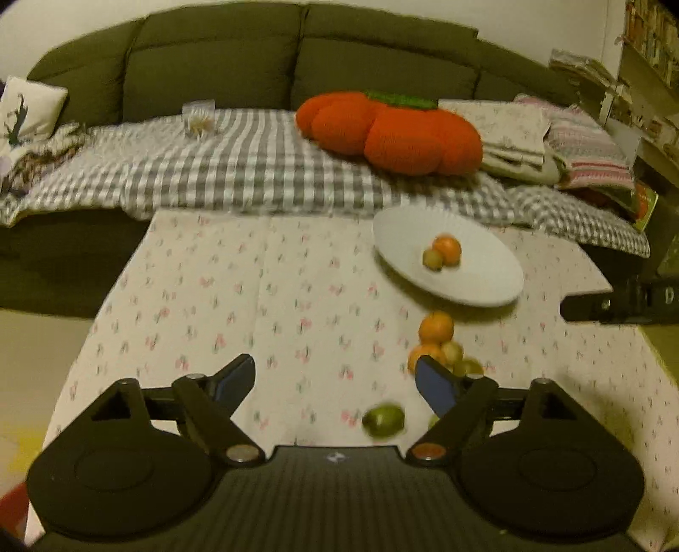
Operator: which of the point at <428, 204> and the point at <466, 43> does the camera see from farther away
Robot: The point at <466, 43> lies farther out.
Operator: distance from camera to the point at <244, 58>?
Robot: About 74.3 centimeters.
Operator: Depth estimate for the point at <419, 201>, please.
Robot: Roughly 49.6 centimeters.
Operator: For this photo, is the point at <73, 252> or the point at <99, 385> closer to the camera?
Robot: The nearer one is the point at <99, 385>.
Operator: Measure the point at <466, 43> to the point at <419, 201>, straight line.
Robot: Just about 79.3 centimeters.
